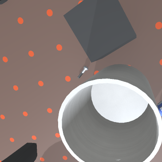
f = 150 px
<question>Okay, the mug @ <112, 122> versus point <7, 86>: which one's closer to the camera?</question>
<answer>mug @ <112, 122></answer>
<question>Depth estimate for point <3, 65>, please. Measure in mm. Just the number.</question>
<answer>225</answer>
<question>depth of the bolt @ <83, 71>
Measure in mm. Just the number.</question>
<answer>183</answer>
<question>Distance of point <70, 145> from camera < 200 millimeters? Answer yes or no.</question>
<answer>yes</answer>
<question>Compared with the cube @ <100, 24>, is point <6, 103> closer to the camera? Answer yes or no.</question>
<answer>no</answer>
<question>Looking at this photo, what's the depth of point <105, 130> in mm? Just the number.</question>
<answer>164</answer>
